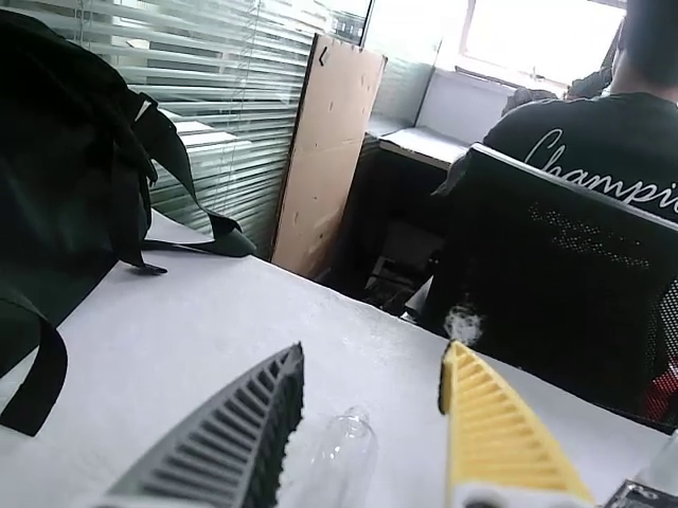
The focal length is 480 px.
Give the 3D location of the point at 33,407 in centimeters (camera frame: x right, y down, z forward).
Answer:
(-19.1, 9.5, 29.9)

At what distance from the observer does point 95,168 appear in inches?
17.73

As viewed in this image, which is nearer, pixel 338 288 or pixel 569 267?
pixel 569 267

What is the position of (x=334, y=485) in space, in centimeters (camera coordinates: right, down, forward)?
(-0.4, 14.8, 30.9)

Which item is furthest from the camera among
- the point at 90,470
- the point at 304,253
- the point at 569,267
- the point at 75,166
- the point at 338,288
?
the point at 338,288

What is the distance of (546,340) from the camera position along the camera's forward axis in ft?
1.962

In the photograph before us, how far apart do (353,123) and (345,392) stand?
98.7 cm

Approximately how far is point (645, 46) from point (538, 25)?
1387mm

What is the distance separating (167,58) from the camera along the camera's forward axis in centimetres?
65.9

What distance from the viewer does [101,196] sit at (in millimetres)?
448

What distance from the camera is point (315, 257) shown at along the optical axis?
4.536ft

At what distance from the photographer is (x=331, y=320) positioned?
48.7 centimetres

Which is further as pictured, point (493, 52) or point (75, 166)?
point (493, 52)

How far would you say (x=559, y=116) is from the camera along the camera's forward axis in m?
0.721

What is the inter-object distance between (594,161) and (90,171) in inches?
25.03

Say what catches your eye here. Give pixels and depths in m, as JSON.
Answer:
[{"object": "black bag", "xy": [64, 191], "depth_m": 0.415}]

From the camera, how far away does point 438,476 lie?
34.4 centimetres

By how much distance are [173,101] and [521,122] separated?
0.531 meters
